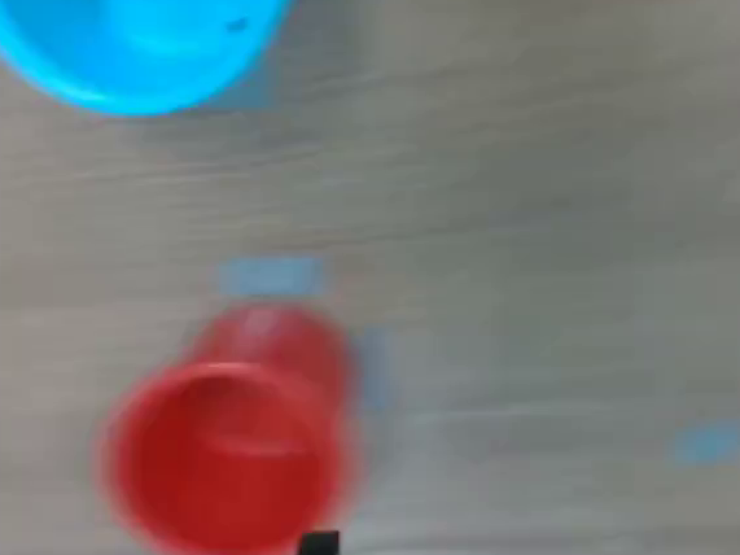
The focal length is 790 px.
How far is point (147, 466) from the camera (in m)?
0.317
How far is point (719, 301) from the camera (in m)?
0.346
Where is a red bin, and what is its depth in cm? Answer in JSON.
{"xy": [228, 454], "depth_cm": 37.1}
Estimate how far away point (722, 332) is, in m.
0.352
